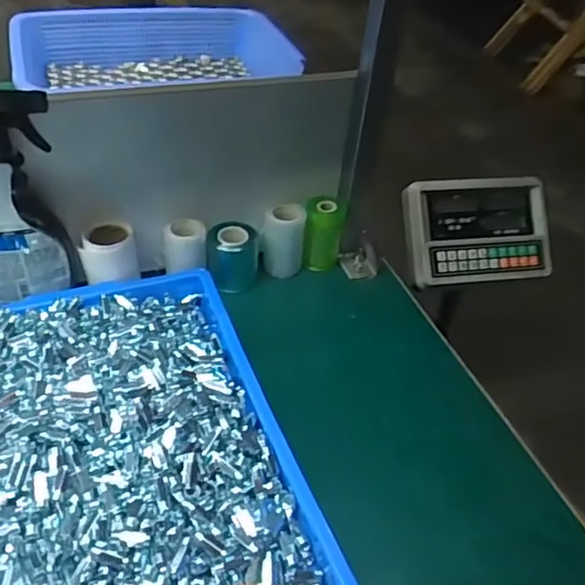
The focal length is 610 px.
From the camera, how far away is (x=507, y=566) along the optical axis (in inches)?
20.24

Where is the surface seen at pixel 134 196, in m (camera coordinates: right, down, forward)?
(-0.177, -0.108, 0.685)

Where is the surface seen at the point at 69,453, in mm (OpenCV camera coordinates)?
(-179, 129, 491)

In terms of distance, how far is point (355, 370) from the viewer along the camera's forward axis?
695 millimetres

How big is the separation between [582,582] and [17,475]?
45.9 cm

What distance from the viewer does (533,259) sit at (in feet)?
3.34

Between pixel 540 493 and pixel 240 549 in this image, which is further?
pixel 540 493

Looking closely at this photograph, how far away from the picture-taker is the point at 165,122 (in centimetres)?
66.7

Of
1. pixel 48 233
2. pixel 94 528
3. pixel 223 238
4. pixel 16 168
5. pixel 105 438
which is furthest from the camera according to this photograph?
pixel 223 238

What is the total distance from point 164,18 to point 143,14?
0.03 metres

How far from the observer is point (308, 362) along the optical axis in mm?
735

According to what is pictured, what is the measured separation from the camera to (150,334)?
2.025 feet

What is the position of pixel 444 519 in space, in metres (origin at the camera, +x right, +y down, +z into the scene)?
(0.138, 0.207, 0.556)

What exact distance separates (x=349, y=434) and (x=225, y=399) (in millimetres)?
190

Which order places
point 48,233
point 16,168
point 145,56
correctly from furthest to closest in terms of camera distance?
point 145,56 → point 48,233 → point 16,168

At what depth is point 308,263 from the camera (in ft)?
2.52

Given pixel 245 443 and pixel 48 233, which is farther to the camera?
pixel 48 233

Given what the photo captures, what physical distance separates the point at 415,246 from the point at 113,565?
711 millimetres

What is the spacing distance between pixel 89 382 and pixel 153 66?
56.7 cm

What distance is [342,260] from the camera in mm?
785

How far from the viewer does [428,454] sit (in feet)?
1.96

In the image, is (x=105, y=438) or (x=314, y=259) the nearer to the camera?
(x=105, y=438)

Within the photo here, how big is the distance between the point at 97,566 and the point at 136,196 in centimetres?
39.7
